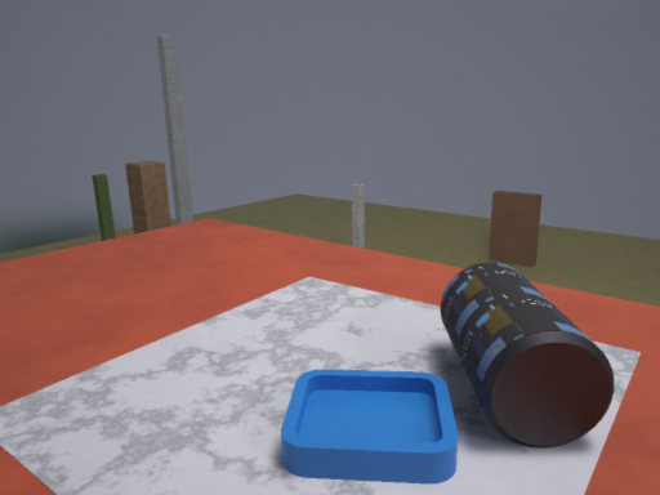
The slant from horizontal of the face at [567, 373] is 90 degrees.
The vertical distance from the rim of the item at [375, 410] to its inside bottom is 0.01 m.
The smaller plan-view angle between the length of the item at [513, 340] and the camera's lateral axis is 89 degrees.
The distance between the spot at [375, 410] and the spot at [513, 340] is 0.09 m.
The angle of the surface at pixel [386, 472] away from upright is 0 degrees.
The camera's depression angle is 15 degrees.
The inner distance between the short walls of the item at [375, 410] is 0.07 m.
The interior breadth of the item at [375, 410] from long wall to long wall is 0.06 m.
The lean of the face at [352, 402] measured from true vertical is 90 degrees.
